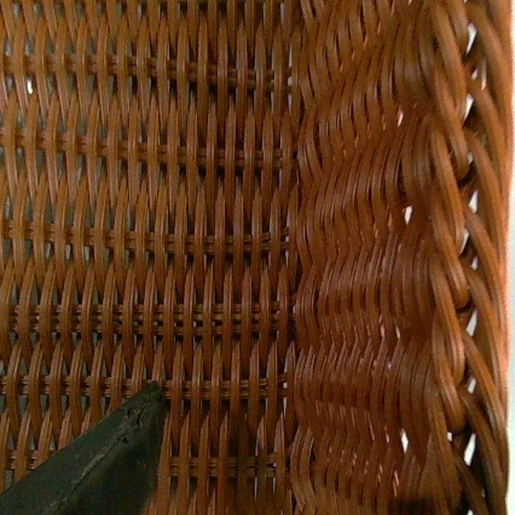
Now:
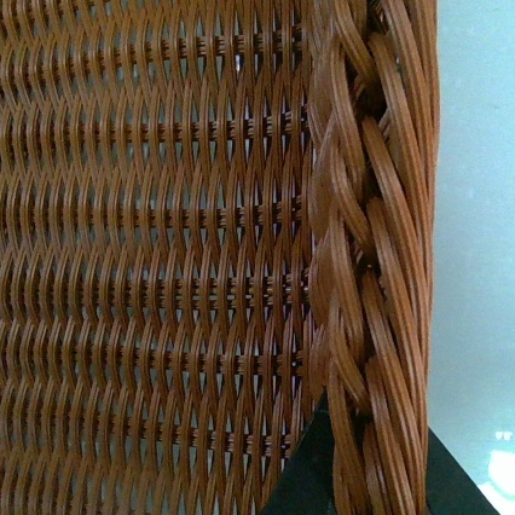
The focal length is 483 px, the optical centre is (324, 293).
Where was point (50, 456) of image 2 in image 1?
out of view
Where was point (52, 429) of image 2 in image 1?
out of view
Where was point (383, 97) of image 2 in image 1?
moved
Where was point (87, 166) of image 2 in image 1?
out of view
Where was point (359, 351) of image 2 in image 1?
moved
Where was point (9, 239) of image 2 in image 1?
out of view
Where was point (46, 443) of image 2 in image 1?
out of view
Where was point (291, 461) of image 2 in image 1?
on the gripper
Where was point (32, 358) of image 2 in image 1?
out of view
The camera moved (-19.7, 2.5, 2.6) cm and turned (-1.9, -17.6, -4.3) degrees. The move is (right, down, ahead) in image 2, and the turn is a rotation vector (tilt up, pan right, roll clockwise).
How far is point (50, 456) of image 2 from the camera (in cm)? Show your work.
Match in image 1: out of view, so can't triangulate
Depth by eye ≈ 14.9 cm
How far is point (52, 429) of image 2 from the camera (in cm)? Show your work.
Match in image 1: out of view, so can't triangulate
Depth by eye ≈ 15.0 cm
